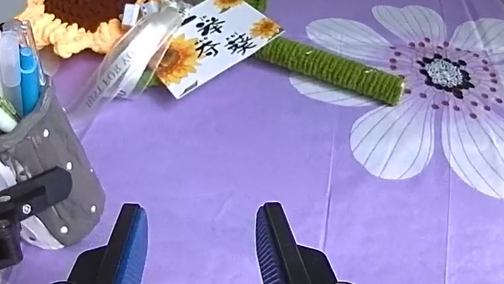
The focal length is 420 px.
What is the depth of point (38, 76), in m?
0.21
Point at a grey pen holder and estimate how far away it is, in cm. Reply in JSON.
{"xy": [43, 140], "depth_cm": 21.0}
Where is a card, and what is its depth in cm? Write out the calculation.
Pixel: (223, 30)
Edge pixels: (155, 70), (256, 10)
Span in the image = sqrt((256 - 155)^2 + (70 - 10)^2) = 117 px
True span ≈ 10.6 cm
Depth = focal length * true span / span in the image = 420 * 10.6 / 117 = 38.1 cm
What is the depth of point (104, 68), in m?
0.34
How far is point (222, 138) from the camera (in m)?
0.30
